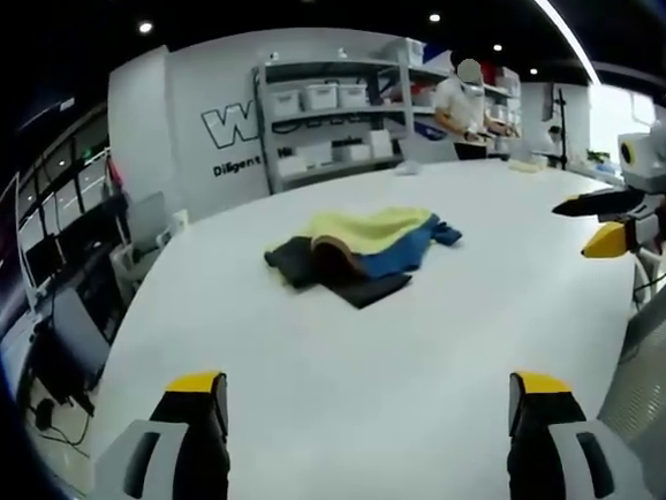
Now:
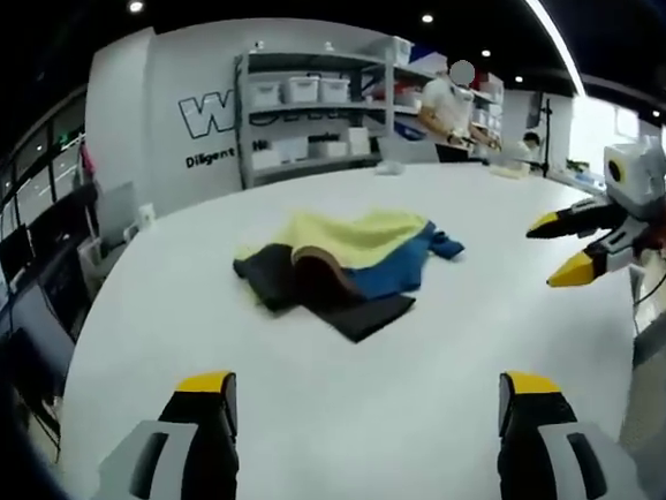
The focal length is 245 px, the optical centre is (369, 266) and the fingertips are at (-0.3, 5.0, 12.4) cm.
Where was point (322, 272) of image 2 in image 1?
[336, 256]
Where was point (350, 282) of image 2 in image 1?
[359, 264]
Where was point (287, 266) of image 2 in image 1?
[308, 253]
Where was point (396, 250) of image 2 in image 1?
[402, 239]
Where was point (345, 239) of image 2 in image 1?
[357, 230]
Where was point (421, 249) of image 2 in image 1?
[424, 238]
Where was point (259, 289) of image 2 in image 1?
[287, 272]
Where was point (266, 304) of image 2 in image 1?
[292, 283]
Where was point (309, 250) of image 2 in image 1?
[324, 239]
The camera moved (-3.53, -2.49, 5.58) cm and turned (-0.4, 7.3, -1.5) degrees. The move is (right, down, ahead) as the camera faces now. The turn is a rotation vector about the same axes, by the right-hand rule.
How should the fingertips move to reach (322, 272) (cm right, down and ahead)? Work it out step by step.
Same point in image 1: (336, 256)
Lens distortion: small
Corrected for the turn = (336, 256) rotated by (0.4, -7.3, 1.5) degrees = (304, 253)
Parallax in y = 253 - 272 = -19 px
Pixels from centre = 253 - 266 = -13 px
Depth = (focal length * move down - pixels from centre * move ahead) / parallax = (245 * (-2.49) - (-13) * 5.58) / (-19) = (-610.05 - (-72.54)) / (-19) = -537.51 / (-19) = 28.3 cm
Right of the camera: about -5.6 cm
Down from the camera: about 0.7 cm
From the fingertips = (right, down, depth) - fingertips = (-5.6, 0.7, 28.3) - (-0.3, 5.0, 12.4) = (-5.3, -4.3, 15.9) cm
Between the fingers? no
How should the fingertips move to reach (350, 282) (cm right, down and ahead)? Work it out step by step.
Same point in image 1: (359, 264)
Lens distortion: small
Corrected for the turn = (359, 264) rotated by (0.4, -7.3, 1.5) degrees = (327, 262)
Parallax in x = 327 - 350 = -23 px
Pixels from centre = 327 - 369 = -42 px
Depth = (focal length * move right - pixels from centre * move ahead) / parallax = (245 * (-3.53) - (-42) * 5.58) / (-23) = (-864.85 - (-234.36)) / (-23) = -630.49 / (-23) = 27.4 cm
Right of the camera = (x - centre x) * depth / focal length = (350 - 369) * 27.4 / 245 = -2.1 cm
Down from the camera = (y - centre y) * depth / focal length = (282 - 266) * 27.4 / 245 = 1.8 cm
From the fingertips = (right, down, depth) - fingertips = (-2.1, 1.8, 27.4) - (-0.3, 5.0, 12.4) = (-1.8, -3.2, 15.0) cm
Between the fingers? no
